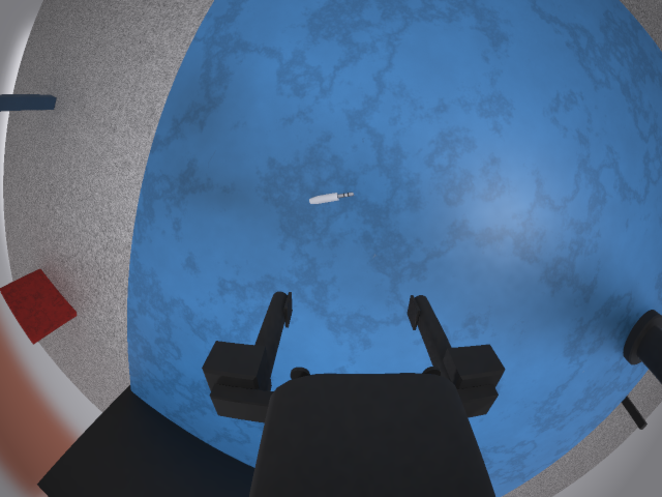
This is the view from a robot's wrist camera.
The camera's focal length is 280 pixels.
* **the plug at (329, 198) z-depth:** 232 millimeters
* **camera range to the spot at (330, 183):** 235 millimeters
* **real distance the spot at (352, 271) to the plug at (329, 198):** 72 millimeters
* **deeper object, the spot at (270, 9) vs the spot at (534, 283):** the spot at (534, 283)
